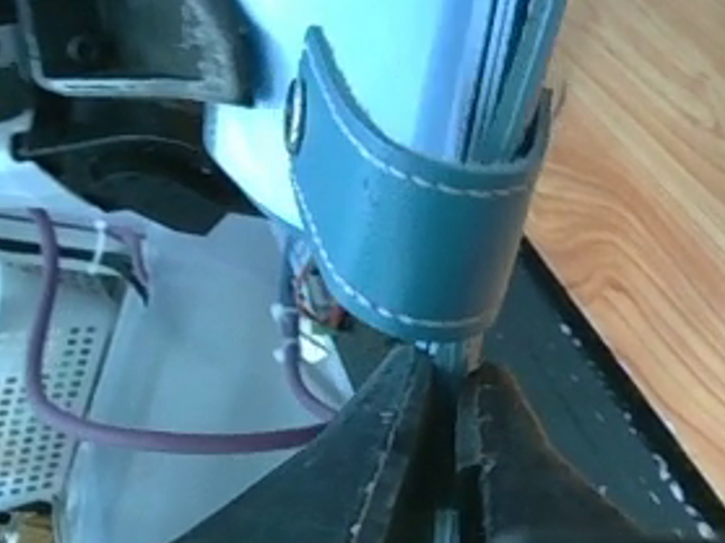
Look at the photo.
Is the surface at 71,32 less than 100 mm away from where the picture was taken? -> No
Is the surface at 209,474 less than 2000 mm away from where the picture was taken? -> Yes
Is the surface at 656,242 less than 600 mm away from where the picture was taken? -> Yes
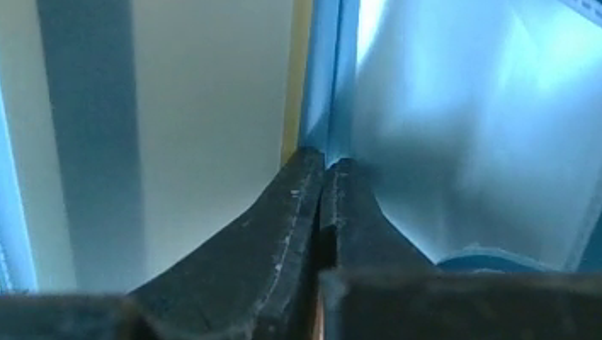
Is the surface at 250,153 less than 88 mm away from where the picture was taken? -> No
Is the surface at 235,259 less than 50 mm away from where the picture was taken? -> No
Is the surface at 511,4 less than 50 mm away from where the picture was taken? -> No
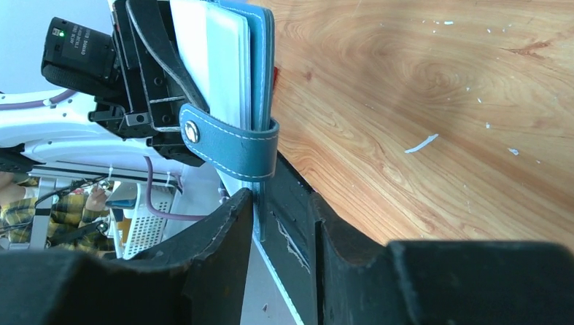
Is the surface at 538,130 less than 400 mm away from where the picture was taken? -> Yes
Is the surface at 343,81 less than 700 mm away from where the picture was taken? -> Yes
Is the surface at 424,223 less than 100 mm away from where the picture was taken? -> No
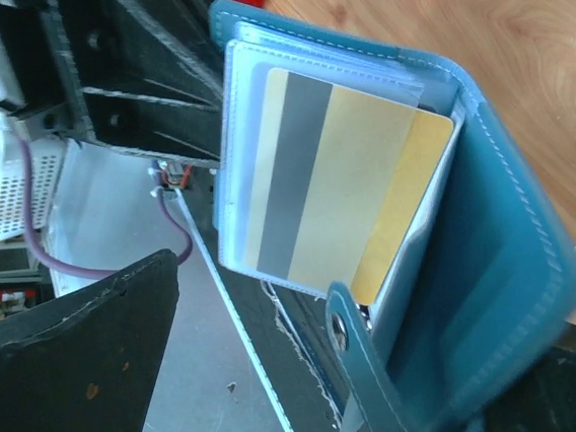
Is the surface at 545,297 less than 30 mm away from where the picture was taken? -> No
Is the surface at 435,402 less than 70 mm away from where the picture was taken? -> No
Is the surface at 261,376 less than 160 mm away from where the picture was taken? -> No
